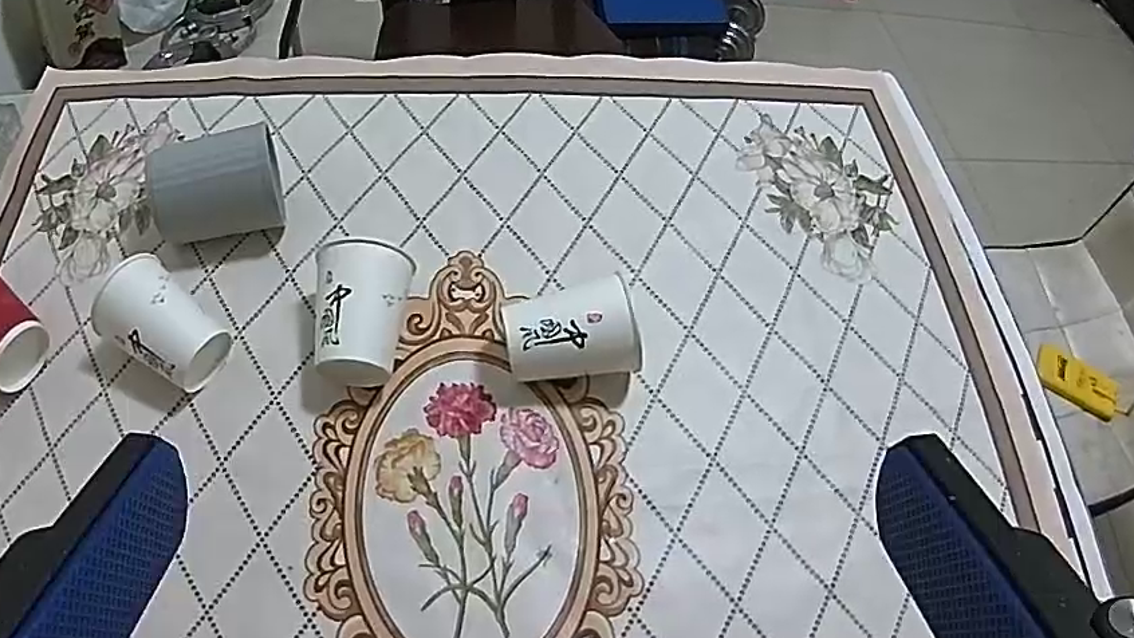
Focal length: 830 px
Question: In this wrist photo, which way must the grey cup @ x=213, y=185 be shifted sideways to sit at the horizontal centre?
Answer: right

Question: Is the white paper cup @ x=362, y=276 too wide to be grasped by fingers that can open only to 0.2 m? Reply YES or NO.
Answer: NO

Question: Would the white paper cup @ x=362, y=276 need to be nudged right or left to be horizontally centred in the image?
Answer: right

